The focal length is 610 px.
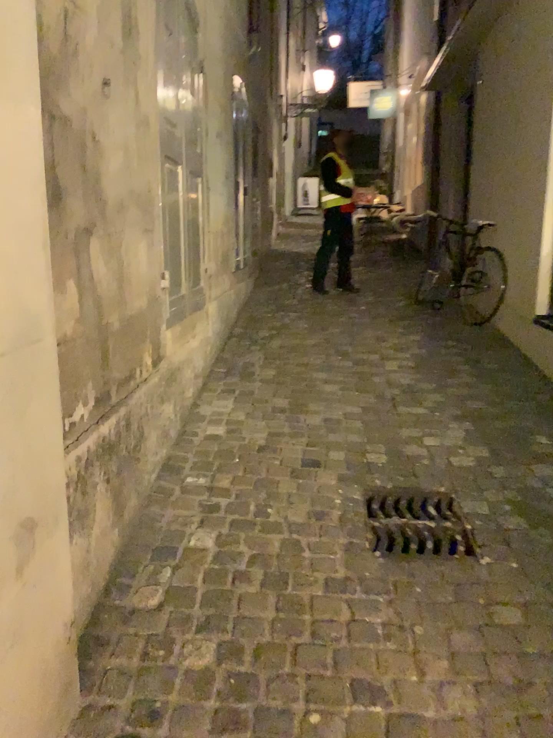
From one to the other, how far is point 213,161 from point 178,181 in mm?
1463

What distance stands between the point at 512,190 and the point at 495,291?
31.9 inches

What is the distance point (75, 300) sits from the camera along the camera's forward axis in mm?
1749

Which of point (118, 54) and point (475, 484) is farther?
point (475, 484)

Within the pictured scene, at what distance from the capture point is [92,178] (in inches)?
73.5

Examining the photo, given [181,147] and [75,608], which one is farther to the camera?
[181,147]

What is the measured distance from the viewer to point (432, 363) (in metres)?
4.27

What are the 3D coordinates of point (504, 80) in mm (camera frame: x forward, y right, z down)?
(4738, 1771, -2168)

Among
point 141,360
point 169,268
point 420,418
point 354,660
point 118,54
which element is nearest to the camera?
point 354,660

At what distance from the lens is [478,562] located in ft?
6.91

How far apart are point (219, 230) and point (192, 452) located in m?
2.42

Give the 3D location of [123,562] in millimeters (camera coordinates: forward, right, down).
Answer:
(2039, -505, 670)

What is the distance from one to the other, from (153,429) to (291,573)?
921 millimetres

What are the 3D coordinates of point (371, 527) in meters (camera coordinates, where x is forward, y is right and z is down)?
(2.33, 0.37, 0.63)

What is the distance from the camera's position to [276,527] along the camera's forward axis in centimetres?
229

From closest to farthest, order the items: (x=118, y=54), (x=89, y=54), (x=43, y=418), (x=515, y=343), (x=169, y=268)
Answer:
(x=43, y=418) < (x=89, y=54) < (x=118, y=54) < (x=169, y=268) < (x=515, y=343)

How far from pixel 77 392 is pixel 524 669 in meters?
1.45

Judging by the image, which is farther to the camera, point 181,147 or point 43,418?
point 181,147

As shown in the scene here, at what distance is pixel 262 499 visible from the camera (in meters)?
2.49

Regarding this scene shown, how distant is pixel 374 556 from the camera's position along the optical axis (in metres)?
2.14

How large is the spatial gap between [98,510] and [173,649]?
0.47 meters

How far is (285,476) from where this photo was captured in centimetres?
269

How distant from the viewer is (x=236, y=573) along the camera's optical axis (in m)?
2.01
